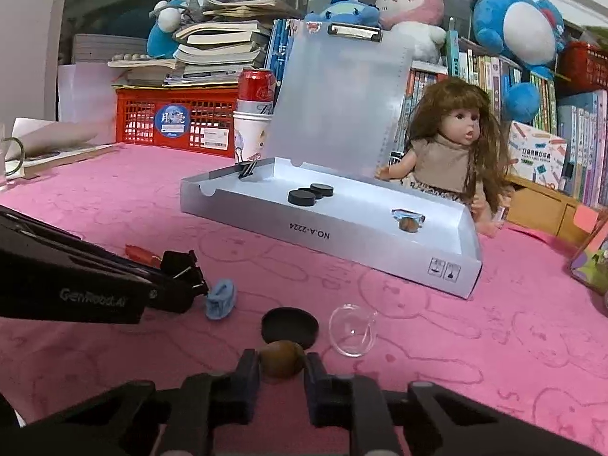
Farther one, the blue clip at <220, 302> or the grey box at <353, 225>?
grey box
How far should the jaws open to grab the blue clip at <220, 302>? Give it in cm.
1.8
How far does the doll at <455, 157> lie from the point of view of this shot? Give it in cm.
46.9
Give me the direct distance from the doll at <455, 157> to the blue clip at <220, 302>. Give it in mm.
447
